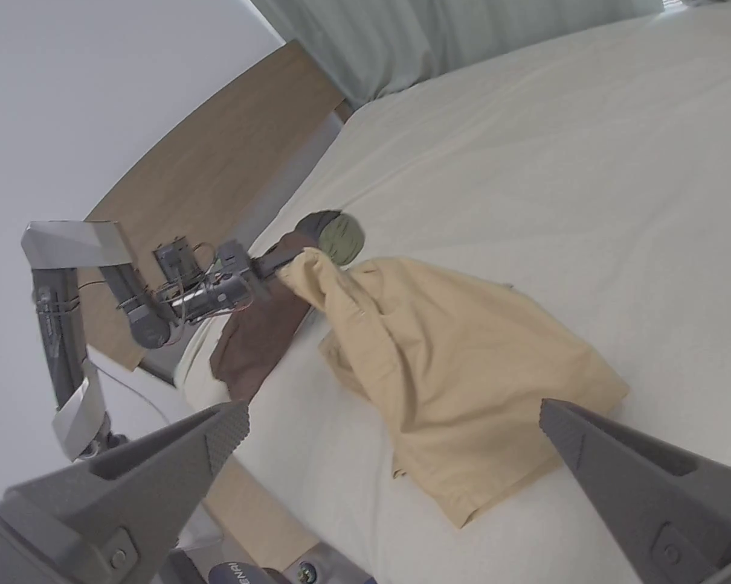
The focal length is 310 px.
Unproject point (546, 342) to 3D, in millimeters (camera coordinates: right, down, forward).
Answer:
(195, 60, 310)

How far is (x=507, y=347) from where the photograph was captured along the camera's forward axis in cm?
33.4

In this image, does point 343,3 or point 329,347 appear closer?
point 329,347

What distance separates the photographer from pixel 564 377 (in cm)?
28.0

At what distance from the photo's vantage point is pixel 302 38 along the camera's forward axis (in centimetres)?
117.3

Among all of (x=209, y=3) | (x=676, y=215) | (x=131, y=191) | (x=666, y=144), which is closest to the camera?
(x=676, y=215)

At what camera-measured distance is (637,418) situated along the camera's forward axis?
231mm

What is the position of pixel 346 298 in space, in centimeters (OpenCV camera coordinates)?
(-2.6, 1.0, 42.4)

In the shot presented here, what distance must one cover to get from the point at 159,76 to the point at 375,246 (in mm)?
1123

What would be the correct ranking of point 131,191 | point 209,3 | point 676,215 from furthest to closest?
point 209,3 → point 131,191 → point 676,215

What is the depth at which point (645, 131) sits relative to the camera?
36.9 centimetres

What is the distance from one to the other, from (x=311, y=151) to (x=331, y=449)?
125.6cm

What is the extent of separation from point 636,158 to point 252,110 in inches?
50.18

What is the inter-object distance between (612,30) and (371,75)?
3.357ft

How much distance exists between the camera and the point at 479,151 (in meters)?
0.62

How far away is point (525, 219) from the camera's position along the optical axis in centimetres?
45.0

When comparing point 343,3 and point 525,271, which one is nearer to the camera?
point 525,271

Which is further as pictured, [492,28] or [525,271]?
[492,28]

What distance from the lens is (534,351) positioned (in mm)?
316

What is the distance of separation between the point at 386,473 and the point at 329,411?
5.73 inches

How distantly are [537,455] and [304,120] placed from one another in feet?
4.69

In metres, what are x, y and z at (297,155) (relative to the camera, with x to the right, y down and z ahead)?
(-0.307, -0.587, 1.285)

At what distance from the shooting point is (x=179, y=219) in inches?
37.88
